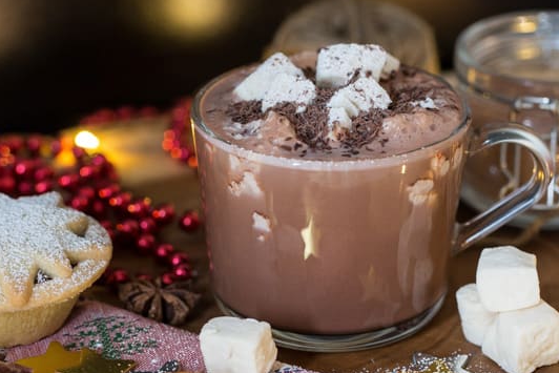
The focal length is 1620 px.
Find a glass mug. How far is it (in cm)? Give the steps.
Location: (343, 230)
Edge pixels: (207, 240), (544, 192)
Size in pixels = √((544 − 207)² + (240 − 192)²) = 340 px
True size ≈ 11.9 cm
Depth = focal length × true size / size in pixels = 1620 × 11.9 / 340 = 56.7 cm
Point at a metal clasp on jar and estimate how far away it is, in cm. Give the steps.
Location: (545, 137)
Edge pixels: (535, 96), (541, 209)
Size in pixels = √((541 − 535)² + (209 − 96)²) = 113 px
True size ≈ 4.5 cm
Depth = focal length × true size / size in pixels = 1620 × 4.5 / 113 = 64.5 cm
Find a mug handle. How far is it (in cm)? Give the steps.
Location: (514, 197)
Edge pixels: (458, 252), (531, 131)
Size in pixels = √((531 − 458)² + (252 − 131)²) = 141 px
True size ≈ 5.2 cm
Depth = focal length × true size / size in pixels = 1620 × 5.2 / 141 = 59.7 cm
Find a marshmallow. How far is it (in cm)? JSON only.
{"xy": [526, 338], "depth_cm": 54.7}
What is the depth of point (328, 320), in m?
0.57
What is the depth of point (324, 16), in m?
0.75
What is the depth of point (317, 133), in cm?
54.4
